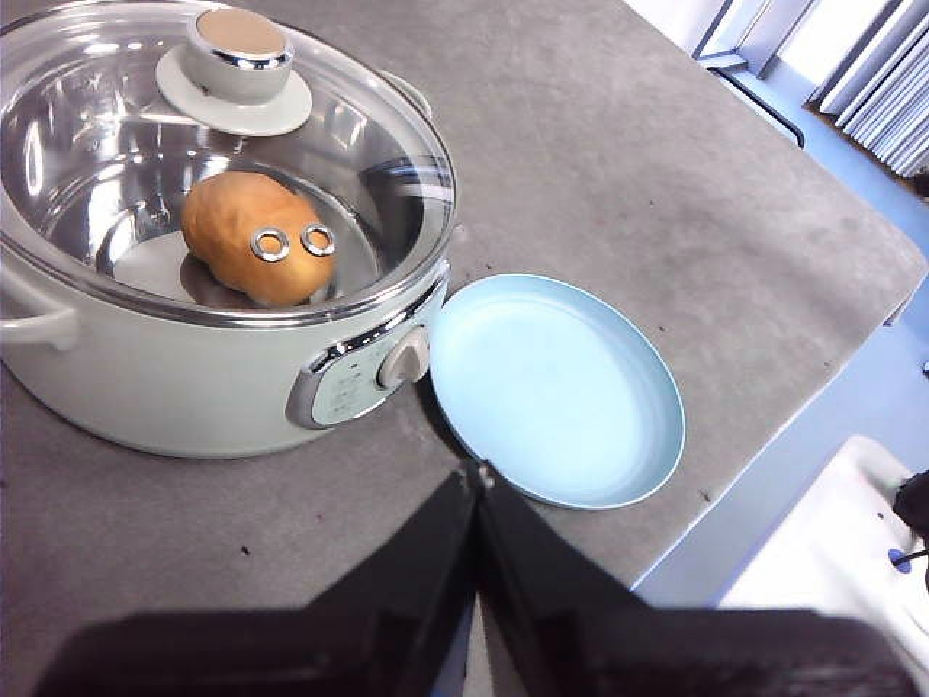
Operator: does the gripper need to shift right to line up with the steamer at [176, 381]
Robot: No.
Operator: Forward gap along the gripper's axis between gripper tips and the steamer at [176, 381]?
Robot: About 15.6 centimeters.
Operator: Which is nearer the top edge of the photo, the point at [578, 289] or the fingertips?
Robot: The point at [578, 289].
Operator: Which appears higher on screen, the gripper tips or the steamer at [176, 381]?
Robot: The steamer at [176, 381].
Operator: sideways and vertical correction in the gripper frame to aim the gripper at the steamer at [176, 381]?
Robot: 13.3 centimeters left; 4.5 centimeters down.
